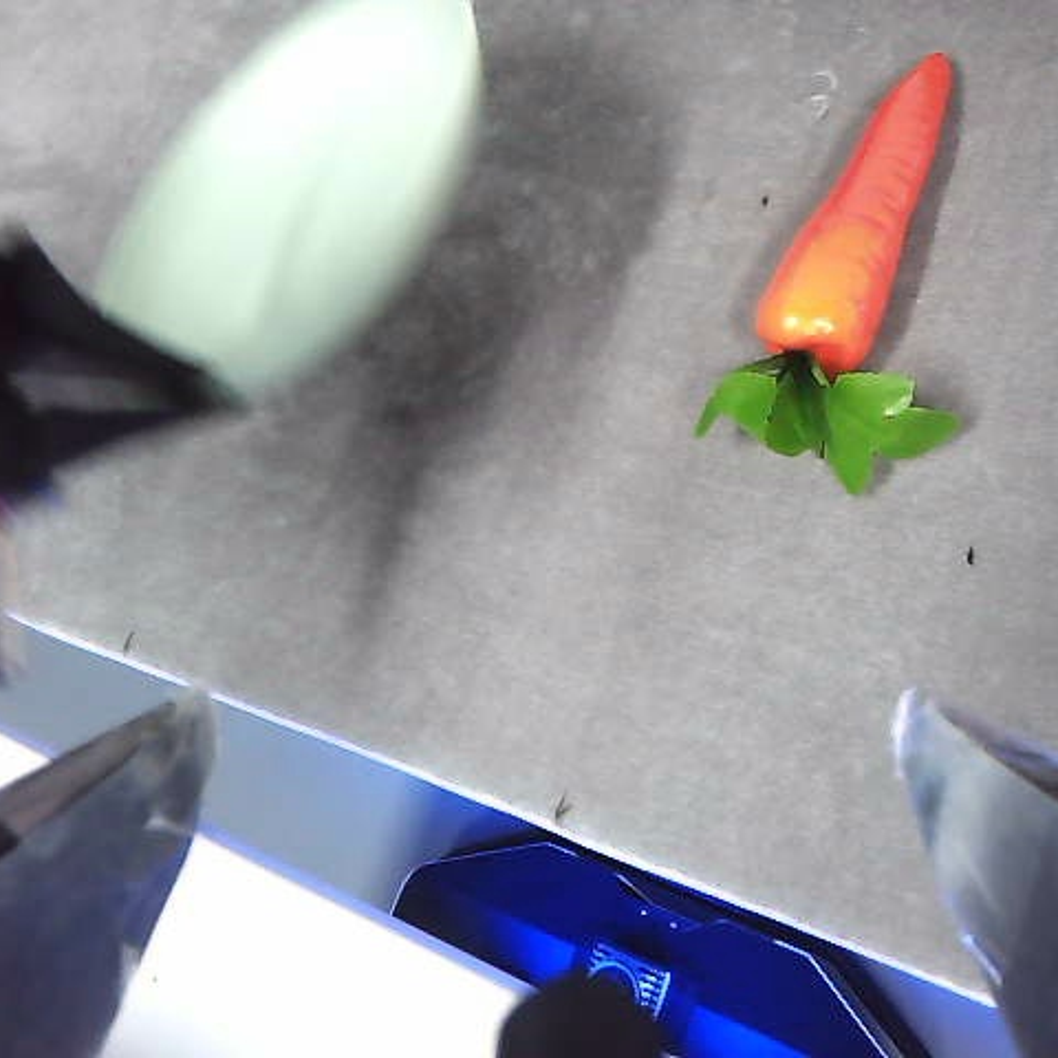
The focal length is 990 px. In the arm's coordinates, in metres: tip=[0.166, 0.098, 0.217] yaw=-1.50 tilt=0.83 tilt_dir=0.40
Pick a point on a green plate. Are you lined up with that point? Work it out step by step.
Green plate: pixel (294, 188)
Spot straight below the gripper: (779, 857)
Offset right in the image ~ -0.154 m
Offset up in the image ~ 0.240 m
Image right, in the arm's axes = (cos(yaw), sin(yaw)) = (cos(-1.50), sin(-1.50)) = (0.071, -0.997)
Image up, in the arm's axes = (-sin(yaw), cos(yaw)) = (0.997, 0.071)
Move = offset right * image right + offset up * image up = -0.154 * (0.071, -0.997) + 0.240 * (0.997, 0.071) = (0.228, 0.171) m
Target = tip + move = (0.166, 0.098) + (0.228, 0.171) = (0.394, 0.269) m
Distance to move = sqrt(0.228**2 + 0.171**2) = 0.285 m
Lined up (within 0.02 m)? 0.285 >= 0.02, so no
